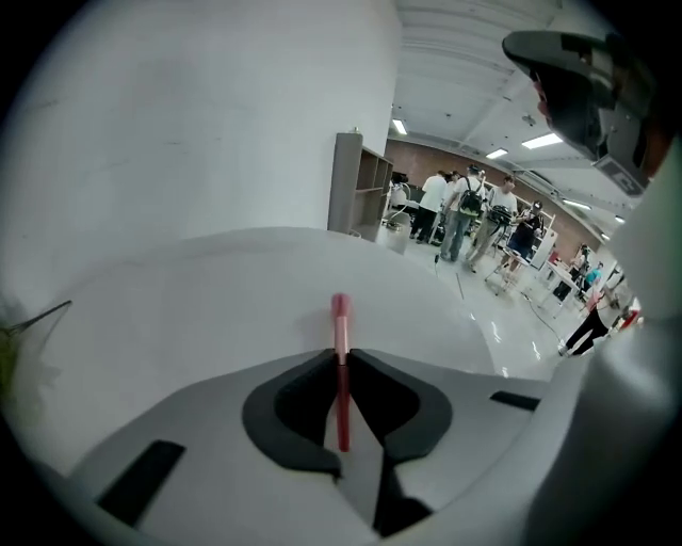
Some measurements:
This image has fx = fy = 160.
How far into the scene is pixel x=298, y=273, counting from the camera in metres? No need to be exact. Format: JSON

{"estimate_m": 0.2}

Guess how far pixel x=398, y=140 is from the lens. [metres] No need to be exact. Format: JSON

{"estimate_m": 4.1}

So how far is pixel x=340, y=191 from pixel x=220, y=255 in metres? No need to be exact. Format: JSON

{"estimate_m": 0.7}

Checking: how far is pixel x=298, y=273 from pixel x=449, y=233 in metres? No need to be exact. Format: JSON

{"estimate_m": 3.1}

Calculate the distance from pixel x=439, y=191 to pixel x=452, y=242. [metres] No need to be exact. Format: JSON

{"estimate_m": 1.0}

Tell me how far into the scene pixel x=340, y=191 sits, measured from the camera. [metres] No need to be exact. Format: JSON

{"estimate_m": 0.8}

